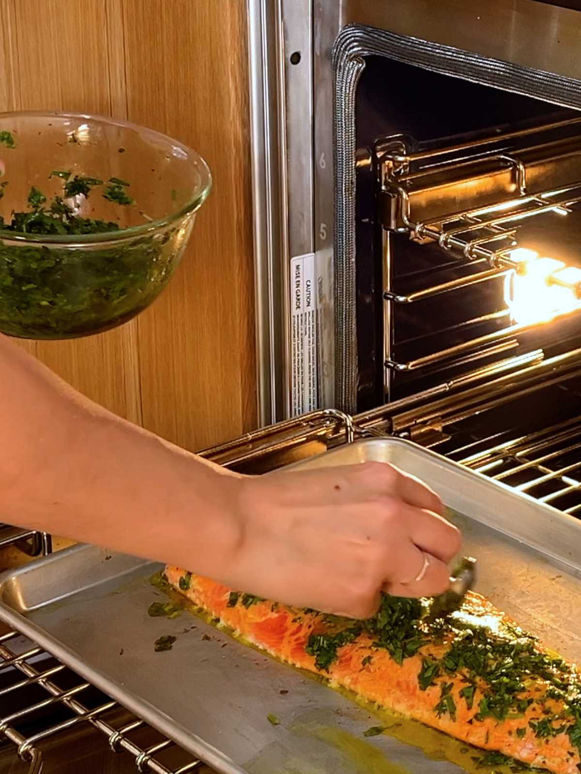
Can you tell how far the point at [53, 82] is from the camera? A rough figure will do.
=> 1.2m
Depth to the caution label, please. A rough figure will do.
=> 1.3m
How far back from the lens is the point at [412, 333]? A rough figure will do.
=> 1.3m
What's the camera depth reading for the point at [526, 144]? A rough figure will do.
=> 1.3m
